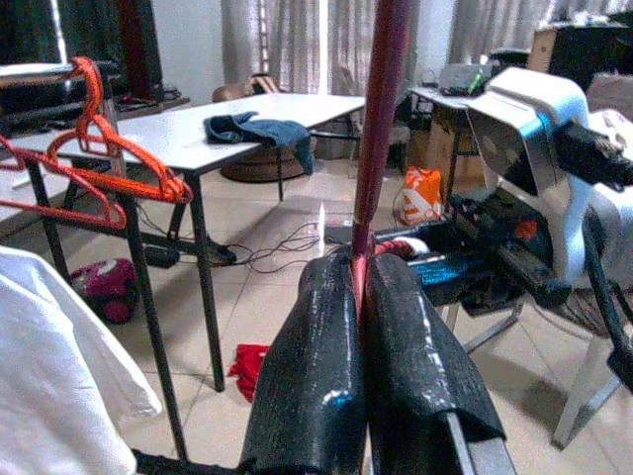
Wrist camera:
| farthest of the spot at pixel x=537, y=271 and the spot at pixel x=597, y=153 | the spot at pixel x=537, y=271 |
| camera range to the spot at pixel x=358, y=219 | 0.089 meters |
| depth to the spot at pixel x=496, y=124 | 0.169 meters |
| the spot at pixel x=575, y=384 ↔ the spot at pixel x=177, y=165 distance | 1.092 meters |
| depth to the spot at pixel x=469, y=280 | 0.182 meters |
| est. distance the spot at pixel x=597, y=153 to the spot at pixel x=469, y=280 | 0.070 meters |
